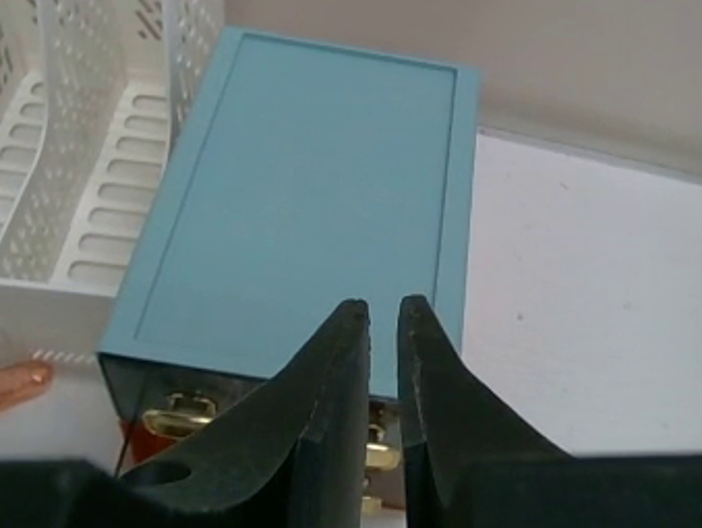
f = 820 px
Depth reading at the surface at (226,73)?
roughly 478 millimetres
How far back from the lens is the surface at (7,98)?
roughly 635 millimetres
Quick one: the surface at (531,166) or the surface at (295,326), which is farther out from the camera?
the surface at (531,166)
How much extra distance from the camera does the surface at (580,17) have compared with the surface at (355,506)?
roughly 467 millimetres
